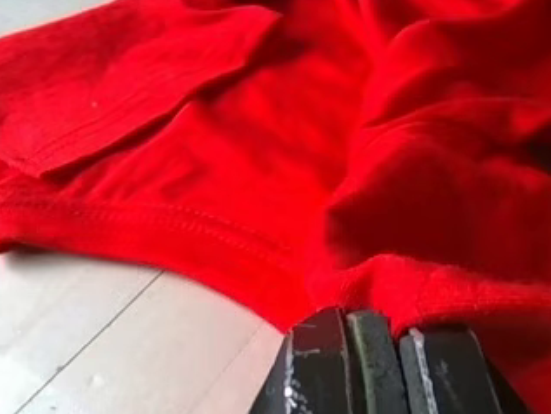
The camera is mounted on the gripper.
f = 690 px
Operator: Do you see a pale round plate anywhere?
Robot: no
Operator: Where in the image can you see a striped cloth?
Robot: no striped cloth visible
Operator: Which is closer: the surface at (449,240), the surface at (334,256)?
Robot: the surface at (334,256)
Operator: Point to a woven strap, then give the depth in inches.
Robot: no woven strap in view
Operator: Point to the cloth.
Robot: (444,291)
